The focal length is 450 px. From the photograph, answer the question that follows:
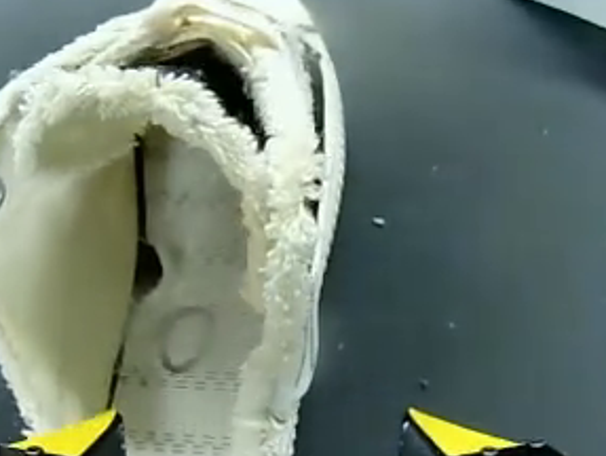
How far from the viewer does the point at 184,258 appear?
0.557 ft

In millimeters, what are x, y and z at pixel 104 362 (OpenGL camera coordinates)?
(-70, -47, -141)

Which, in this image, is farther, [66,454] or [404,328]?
[404,328]

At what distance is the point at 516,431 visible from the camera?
0.161m

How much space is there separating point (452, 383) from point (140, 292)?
0.430ft

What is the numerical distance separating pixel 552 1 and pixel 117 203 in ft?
1.080

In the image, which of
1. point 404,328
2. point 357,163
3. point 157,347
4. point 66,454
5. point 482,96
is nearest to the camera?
point 66,454

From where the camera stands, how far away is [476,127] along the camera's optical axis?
21.9cm

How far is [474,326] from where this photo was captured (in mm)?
178

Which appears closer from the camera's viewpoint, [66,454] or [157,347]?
[66,454]

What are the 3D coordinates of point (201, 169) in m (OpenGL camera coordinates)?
(-0.043, 0.025, -0.187)

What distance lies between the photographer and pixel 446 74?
231mm

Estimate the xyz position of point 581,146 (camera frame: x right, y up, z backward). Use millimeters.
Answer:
(164, 50, -223)

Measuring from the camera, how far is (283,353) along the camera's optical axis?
0.092 metres

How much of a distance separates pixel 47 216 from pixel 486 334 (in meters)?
0.173

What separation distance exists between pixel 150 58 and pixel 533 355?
0.625ft

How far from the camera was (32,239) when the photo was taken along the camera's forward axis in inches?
4.30

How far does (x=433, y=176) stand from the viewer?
0.671 feet

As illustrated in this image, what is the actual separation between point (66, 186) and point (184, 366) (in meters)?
0.077

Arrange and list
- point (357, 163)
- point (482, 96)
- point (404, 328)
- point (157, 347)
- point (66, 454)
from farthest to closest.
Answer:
point (482, 96) > point (357, 163) > point (404, 328) > point (157, 347) > point (66, 454)

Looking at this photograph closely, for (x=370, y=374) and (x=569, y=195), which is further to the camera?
(x=569, y=195)

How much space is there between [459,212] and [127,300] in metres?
0.149

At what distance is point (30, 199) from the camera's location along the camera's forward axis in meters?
0.109
